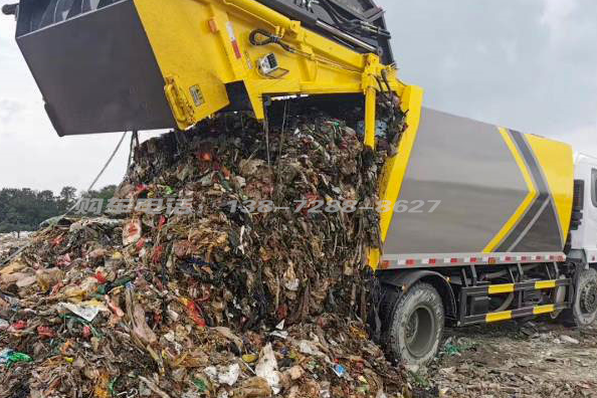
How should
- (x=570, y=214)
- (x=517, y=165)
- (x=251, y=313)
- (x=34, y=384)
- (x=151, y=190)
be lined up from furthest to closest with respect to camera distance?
(x=570, y=214), (x=517, y=165), (x=151, y=190), (x=251, y=313), (x=34, y=384)

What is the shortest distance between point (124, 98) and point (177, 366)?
6.67 ft

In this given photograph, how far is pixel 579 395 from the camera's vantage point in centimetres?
467

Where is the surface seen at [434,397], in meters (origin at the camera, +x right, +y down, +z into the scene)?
(1.05, 1.54, 4.14)

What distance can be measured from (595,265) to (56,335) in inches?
298

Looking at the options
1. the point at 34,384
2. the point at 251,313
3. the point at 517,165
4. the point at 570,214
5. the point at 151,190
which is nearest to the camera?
the point at 34,384

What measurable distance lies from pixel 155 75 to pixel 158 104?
0.22 metres

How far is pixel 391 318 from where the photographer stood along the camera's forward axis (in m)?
4.58

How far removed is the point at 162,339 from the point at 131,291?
37 centimetres

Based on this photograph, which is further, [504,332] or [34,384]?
[504,332]

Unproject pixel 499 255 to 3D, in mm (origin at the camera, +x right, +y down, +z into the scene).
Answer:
(2185, 625, 5957)

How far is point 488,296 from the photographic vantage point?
19.0 ft

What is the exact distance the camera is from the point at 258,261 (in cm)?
366

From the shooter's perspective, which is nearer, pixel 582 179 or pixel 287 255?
pixel 287 255

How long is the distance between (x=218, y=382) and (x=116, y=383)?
1.91 ft

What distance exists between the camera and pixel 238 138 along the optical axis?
4.37 meters

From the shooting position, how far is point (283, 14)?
420 cm

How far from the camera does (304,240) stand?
13.1 ft

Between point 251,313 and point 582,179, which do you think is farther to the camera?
point 582,179

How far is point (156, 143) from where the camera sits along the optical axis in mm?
4921

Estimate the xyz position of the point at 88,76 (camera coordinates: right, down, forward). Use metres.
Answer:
(-1.60, -0.93, 3.95)

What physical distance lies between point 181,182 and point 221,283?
4.04 ft

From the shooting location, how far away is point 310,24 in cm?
441
